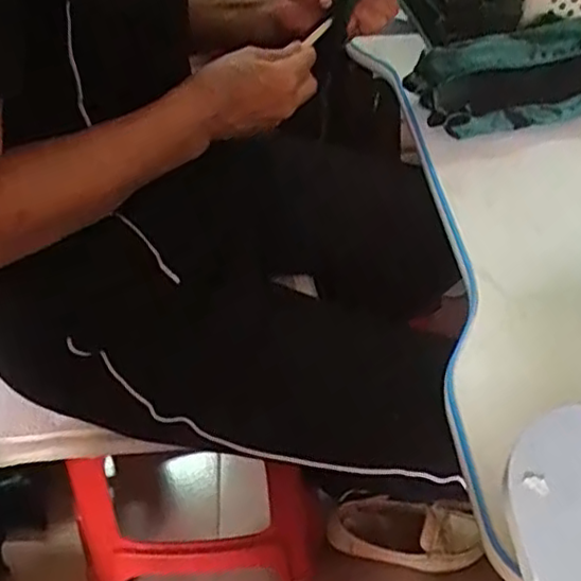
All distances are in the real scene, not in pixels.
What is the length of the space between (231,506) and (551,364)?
2.463 ft

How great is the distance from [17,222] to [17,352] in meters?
0.18

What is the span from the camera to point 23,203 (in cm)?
46.5

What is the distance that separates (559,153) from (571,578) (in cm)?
44.2

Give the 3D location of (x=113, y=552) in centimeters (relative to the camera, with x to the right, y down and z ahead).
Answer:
(-22.9, 34.1, 89.6)

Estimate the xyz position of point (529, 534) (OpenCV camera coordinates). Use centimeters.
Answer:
(10.1, 10.3, 28.9)

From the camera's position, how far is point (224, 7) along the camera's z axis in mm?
677

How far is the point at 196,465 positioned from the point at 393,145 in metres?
0.59

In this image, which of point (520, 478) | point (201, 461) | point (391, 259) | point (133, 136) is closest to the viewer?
point (520, 478)

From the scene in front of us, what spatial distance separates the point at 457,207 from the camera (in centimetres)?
55.5

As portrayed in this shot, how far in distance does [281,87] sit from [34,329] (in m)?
0.28

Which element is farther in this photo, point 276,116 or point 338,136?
point 338,136

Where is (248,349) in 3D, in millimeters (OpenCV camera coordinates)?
(-38, 54, 630)

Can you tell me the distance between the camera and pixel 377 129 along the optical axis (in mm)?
1069

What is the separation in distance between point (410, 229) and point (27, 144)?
382 mm

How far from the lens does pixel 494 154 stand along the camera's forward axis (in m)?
0.62

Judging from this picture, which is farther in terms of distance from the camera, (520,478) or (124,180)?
(124,180)

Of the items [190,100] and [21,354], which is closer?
[190,100]

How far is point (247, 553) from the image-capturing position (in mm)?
883

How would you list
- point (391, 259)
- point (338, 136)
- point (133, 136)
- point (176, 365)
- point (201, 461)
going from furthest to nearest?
point (201, 461) > point (338, 136) > point (391, 259) > point (176, 365) > point (133, 136)

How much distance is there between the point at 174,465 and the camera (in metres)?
1.09

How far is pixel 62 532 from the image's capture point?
1.02 metres

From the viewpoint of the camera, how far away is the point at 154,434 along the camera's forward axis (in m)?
0.65
